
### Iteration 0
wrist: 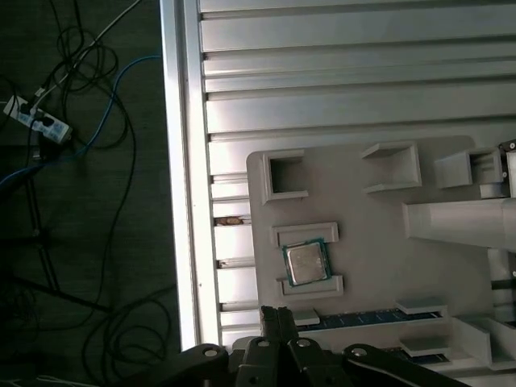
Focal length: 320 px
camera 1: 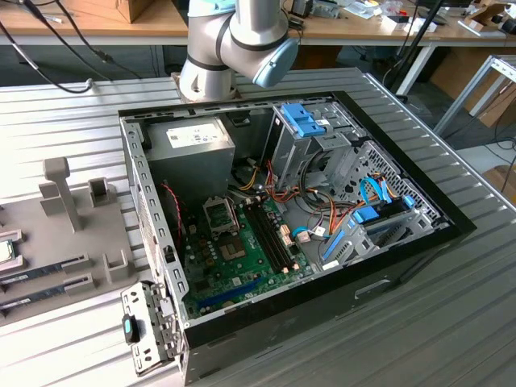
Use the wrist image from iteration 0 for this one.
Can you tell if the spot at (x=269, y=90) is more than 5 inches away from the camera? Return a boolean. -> True
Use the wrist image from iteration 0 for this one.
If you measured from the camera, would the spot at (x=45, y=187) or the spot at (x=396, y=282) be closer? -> spot at (x=396, y=282)

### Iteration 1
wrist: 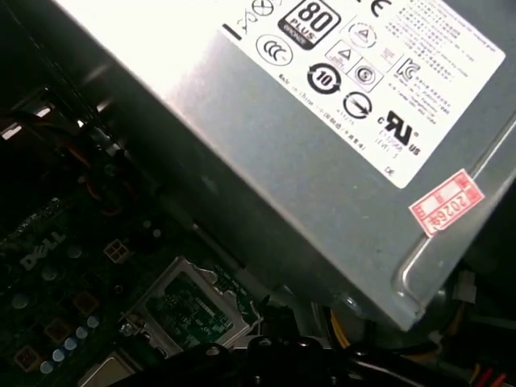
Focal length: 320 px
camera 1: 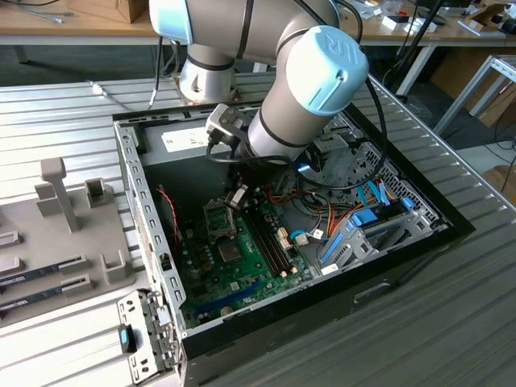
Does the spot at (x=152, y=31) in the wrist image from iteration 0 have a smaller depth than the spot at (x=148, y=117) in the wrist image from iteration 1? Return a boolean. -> False
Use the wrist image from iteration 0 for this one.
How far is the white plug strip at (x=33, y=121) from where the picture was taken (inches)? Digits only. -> 43.2
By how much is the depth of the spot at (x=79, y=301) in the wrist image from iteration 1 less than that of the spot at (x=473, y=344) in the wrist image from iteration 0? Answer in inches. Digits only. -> 3.8
